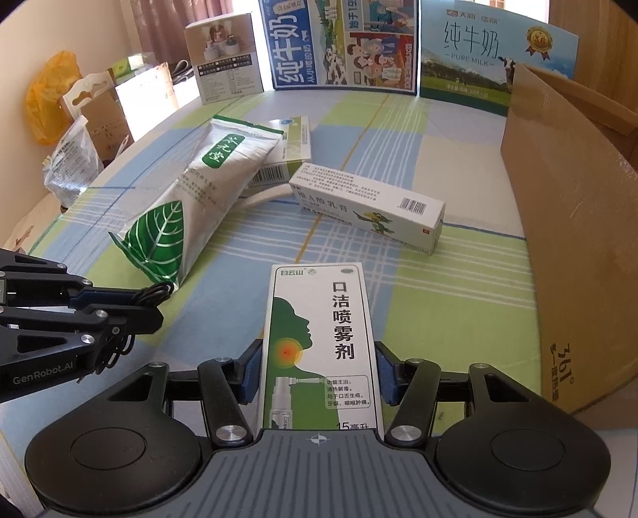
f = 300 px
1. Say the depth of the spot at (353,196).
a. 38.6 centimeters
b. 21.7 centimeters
b. 21.7 centimeters
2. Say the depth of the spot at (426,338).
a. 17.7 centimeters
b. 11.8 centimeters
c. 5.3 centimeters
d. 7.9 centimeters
a. 17.7 centimeters
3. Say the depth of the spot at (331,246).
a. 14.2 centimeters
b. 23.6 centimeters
b. 23.6 centimeters
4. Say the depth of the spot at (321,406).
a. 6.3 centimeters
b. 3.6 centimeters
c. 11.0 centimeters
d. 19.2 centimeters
c. 11.0 centimeters
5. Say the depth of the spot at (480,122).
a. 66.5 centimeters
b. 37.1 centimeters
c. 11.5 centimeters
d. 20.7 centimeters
b. 37.1 centimeters
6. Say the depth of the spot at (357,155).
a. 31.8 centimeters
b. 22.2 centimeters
a. 31.8 centimeters
